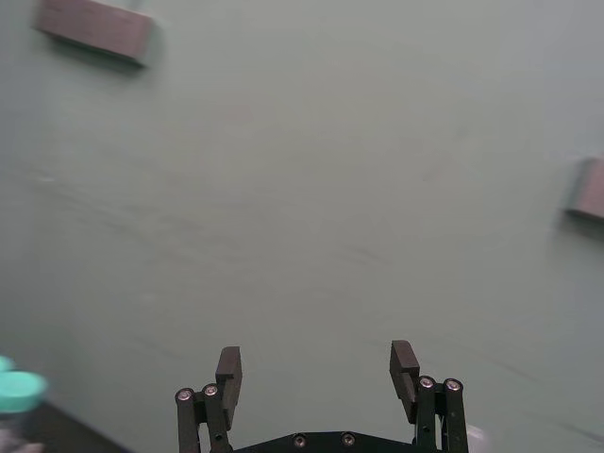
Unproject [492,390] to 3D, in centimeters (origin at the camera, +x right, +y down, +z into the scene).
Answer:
(29.9, 25.4, 57.4)

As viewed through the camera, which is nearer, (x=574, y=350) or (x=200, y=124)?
(x=574, y=350)

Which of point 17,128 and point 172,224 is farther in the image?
point 17,128

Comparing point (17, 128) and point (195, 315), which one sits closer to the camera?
point (195, 315)

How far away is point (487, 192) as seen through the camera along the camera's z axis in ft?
1.96

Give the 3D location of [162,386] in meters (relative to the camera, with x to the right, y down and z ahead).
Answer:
(-0.268, 0.310, 0.719)

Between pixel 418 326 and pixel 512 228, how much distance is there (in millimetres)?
215

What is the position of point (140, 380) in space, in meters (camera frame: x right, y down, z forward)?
(-0.318, 0.304, 0.730)

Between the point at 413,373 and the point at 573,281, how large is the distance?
56.2 cm

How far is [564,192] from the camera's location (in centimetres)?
57.3

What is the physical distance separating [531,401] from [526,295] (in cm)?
16.0

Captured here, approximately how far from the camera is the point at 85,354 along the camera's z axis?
0.76 metres

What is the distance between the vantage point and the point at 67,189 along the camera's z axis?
0.79 metres

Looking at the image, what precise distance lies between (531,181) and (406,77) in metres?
0.27

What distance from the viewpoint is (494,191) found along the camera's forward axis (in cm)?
59.4

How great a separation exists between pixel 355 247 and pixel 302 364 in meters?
0.23

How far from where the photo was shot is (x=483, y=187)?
59.8 centimetres

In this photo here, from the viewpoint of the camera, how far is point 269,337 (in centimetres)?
66.8

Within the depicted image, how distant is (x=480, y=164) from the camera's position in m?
0.60

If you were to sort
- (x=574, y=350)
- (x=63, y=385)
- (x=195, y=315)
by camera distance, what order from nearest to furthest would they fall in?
(x=574, y=350) → (x=195, y=315) → (x=63, y=385)

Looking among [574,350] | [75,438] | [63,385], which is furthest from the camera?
[63,385]

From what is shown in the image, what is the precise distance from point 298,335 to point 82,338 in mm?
462

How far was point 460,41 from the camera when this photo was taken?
0.62m
